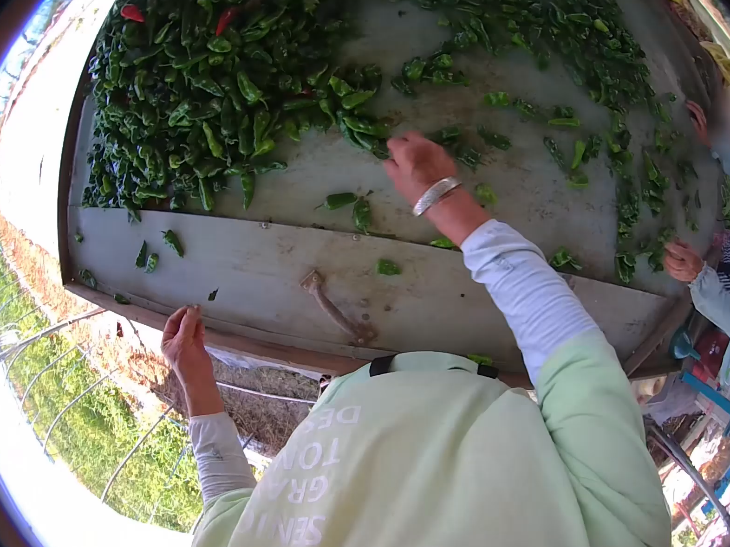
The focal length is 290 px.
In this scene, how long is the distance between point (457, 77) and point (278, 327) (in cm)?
51.3

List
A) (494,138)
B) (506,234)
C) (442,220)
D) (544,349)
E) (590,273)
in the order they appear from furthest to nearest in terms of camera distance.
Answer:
(590,273) → (494,138) → (442,220) → (506,234) → (544,349)

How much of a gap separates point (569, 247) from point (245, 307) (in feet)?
1.94

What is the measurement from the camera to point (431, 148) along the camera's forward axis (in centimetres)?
30.7

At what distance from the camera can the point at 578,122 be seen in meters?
0.33

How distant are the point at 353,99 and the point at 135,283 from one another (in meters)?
0.57

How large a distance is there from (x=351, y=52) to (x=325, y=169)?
0.672 ft

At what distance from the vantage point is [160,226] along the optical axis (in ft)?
1.44

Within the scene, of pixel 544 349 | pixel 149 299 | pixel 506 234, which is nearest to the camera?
pixel 544 349

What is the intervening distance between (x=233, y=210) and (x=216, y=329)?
0.22 m

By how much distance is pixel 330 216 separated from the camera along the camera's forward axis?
430 millimetres

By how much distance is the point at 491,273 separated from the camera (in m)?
0.27

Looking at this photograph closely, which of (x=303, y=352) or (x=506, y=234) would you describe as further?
(x=303, y=352)

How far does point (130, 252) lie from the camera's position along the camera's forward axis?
45.5 centimetres

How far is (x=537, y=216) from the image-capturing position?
405 mm

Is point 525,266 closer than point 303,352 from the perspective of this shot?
Yes

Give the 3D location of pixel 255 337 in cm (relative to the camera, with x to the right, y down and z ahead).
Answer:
(-20.1, 11.6, 48.4)

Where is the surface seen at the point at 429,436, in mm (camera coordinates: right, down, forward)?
(52, 136, 205)

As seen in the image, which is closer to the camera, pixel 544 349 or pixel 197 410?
pixel 544 349

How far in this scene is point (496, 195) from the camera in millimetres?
400

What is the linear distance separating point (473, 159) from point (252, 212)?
13.94 inches

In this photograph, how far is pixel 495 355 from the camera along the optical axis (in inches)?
17.88

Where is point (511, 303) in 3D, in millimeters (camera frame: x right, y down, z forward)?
(144, 29, 253)
